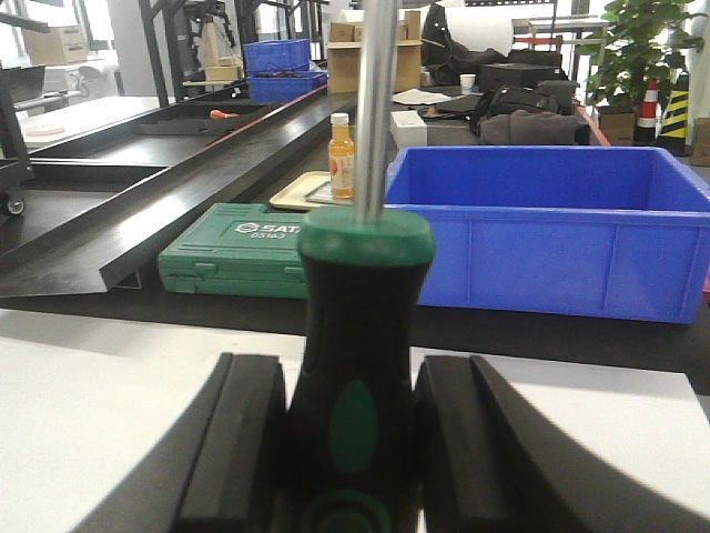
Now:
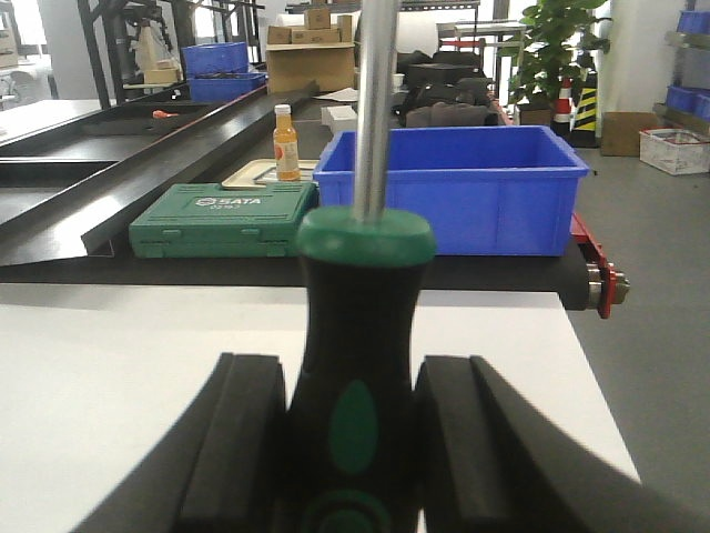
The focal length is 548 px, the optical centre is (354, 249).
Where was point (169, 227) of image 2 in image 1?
[202, 258]
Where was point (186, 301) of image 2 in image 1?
[217, 351]
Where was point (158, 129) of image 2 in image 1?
[213, 130]
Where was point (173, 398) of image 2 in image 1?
hidden
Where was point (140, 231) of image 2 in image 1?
[170, 262]
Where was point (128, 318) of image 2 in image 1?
[148, 369]
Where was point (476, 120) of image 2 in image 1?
[564, 134]
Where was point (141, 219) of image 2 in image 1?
[173, 247]
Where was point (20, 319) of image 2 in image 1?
[30, 362]
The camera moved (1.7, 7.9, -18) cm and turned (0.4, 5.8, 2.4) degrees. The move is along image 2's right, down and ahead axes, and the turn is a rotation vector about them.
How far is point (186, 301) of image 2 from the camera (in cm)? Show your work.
Match in image 1: (217, 351)
Lens distortion: small
Corrected for the turn = (217, 351) rotated by (-0.4, -5.8, -2.4) degrees = (161, 365)
Shift in y = 365 - 301 = 64 px
Pixels from centre = 365 - 249 = 116 px
Depth = (focal length * move down - pixels from centre * move ahead) / shift = (548 * 7.9 - 116 * (-18)) / 64 = (4329.2 - (-2088)) / 64 = 6417.2 / 64 = 100.3 cm
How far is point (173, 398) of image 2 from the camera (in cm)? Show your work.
Match in image 1: hidden, so can't triangulate
Estimated depth: about 75.9 cm
